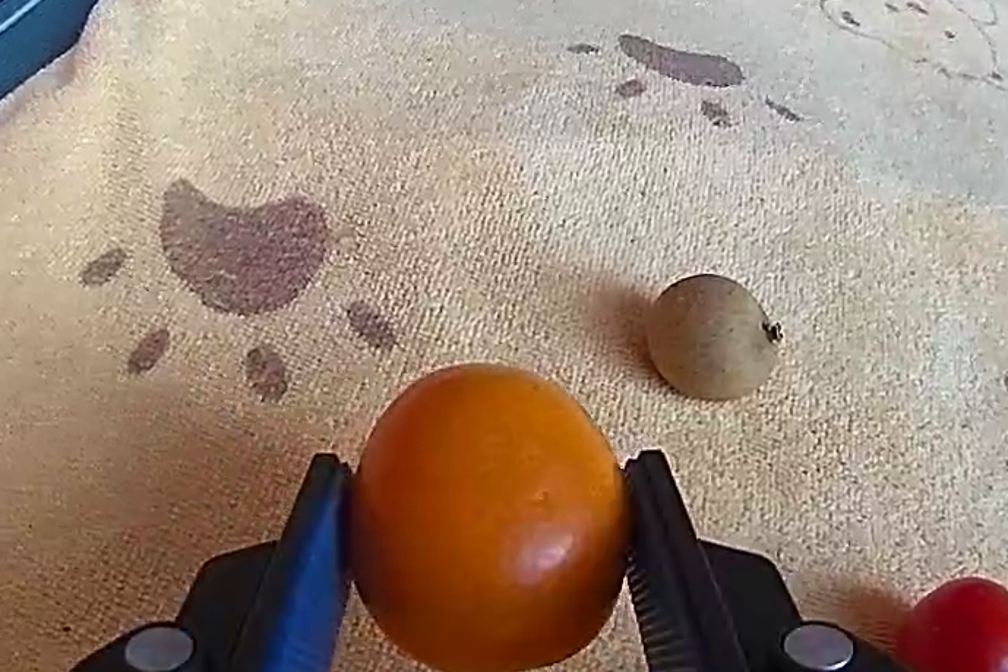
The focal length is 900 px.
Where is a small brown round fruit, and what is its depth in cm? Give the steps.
Position in the image: (711, 341)
Edges: (663, 291), (759, 386)
Size in pixels = √((759 − 663)² + (386 − 291)²) = 135 px
Physical size ≈ 2.9 cm
Distance = focal length × physical size ÷ size in pixels = 900 × 2.9 ÷ 135 = 19.3 cm
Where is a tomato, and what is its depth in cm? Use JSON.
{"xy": [972, 639], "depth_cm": 13.1}
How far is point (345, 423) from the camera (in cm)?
16.8
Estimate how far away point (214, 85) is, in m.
0.229
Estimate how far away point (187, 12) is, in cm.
24.3
